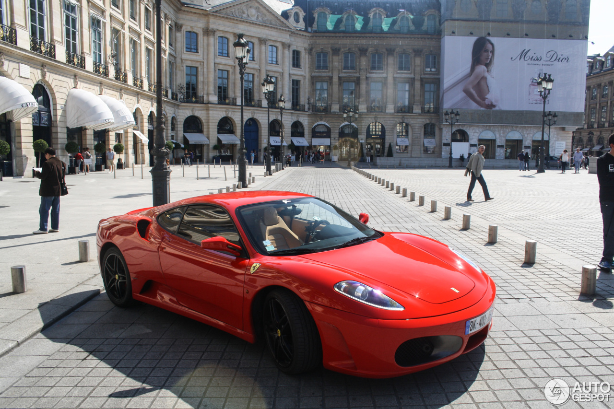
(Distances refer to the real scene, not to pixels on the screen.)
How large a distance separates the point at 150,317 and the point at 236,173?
27233 millimetres

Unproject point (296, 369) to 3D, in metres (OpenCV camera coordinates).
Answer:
(-0.07, 1.20, 3.41)

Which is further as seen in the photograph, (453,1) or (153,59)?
(453,1)

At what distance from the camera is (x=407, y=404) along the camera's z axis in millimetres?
3156

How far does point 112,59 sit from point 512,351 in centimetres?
3615

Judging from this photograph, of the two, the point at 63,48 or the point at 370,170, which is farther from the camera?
the point at 370,170

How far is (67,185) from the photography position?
20688 mm

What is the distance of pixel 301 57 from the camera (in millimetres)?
62344

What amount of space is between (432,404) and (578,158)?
3999cm

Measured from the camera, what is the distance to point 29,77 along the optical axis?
24172 millimetres

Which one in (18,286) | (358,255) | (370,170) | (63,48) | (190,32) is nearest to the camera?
(358,255)

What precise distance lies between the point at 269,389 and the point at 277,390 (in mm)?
58

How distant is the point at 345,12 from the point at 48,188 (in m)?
61.2

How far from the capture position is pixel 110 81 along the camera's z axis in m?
33.4

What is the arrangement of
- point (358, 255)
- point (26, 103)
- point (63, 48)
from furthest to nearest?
point (63, 48) > point (26, 103) > point (358, 255)

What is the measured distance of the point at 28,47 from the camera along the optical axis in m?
24.0

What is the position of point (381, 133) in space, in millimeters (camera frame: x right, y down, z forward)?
(10236, -9808, 64688)

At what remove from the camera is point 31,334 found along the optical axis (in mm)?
4406

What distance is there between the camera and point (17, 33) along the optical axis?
2298 cm

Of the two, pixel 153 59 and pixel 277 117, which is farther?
pixel 277 117

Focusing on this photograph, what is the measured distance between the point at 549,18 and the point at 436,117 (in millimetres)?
18226

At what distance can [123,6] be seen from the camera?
120ft

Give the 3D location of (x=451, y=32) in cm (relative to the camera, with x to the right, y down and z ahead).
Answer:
(1793, -2135, 5844)
